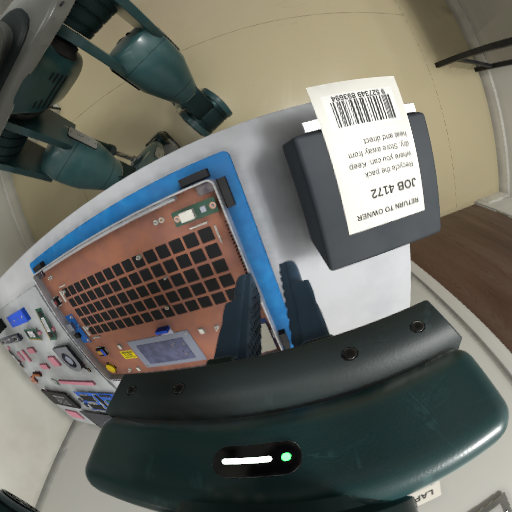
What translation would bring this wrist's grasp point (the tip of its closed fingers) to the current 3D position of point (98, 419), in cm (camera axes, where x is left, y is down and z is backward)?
(47.8, 47.0, -29.8)

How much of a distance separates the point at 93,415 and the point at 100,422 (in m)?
0.04

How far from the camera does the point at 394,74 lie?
0.74 meters

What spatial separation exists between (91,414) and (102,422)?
0.04 meters

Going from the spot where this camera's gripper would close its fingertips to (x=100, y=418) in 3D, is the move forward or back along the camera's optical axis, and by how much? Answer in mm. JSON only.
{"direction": "forward", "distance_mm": 291}

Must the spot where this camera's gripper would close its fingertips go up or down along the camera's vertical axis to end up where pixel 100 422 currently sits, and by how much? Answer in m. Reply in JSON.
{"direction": "down", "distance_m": 0.491}

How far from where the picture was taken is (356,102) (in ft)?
0.42

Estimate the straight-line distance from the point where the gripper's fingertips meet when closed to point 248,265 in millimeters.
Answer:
90

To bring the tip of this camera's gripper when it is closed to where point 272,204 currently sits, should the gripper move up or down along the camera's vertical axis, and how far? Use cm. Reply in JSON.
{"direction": "up", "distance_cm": 7.0}

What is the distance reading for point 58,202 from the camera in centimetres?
99.8

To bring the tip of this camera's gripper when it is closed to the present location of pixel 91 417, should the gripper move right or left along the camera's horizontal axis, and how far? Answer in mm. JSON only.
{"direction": "left", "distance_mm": 510}

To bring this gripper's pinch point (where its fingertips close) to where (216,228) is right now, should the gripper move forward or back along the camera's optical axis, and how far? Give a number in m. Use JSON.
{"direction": "forward", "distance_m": 0.079}

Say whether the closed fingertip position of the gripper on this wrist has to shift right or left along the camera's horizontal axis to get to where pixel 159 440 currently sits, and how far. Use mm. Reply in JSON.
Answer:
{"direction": "left", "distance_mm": 33}

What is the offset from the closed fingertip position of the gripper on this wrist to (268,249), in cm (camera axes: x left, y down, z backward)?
(-0.5, -2.3, -10.3)

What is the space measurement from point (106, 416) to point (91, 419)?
0.13 metres

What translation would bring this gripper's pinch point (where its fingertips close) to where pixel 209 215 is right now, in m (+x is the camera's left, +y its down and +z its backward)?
(0.056, -0.057, -0.076)

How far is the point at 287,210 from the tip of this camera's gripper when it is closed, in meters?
0.11

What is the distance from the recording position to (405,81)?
2.456ft

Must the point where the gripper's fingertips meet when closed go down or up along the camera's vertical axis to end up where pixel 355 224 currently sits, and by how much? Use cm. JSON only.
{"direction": "up", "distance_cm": 4.0}

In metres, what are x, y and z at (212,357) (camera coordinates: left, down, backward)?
(0.063, 0.147, -0.308)
